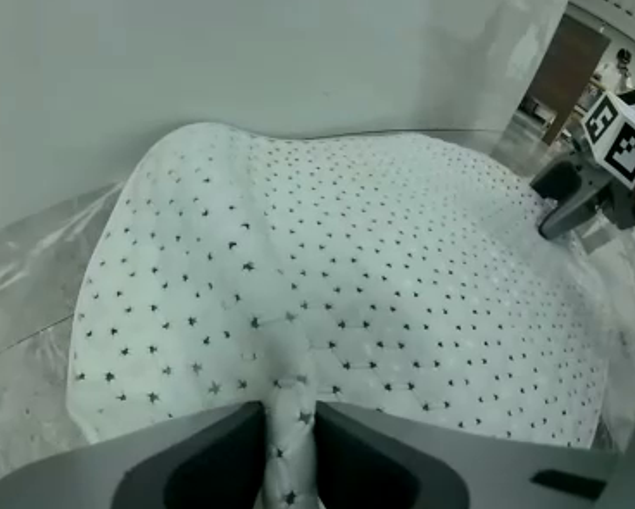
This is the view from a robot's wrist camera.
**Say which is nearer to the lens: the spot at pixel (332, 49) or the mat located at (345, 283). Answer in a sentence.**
Weighing the spot at pixel (332, 49) against the mat located at (345, 283) for camera distance, the nearer is the mat located at (345, 283).

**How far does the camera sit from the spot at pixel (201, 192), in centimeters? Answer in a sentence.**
The distance from the camera to the spot at pixel (201, 192) is 14.5 centimeters.

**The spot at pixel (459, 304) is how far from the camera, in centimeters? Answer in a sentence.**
The spot at pixel (459, 304) appears at a camera distance of 17.0 centimeters.

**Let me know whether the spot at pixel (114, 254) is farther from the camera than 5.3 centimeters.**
Yes

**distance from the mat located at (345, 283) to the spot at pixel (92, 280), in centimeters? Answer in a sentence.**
The spot at pixel (92, 280) lies at a distance from the mat located at (345, 283) of about 14.7 centimeters.

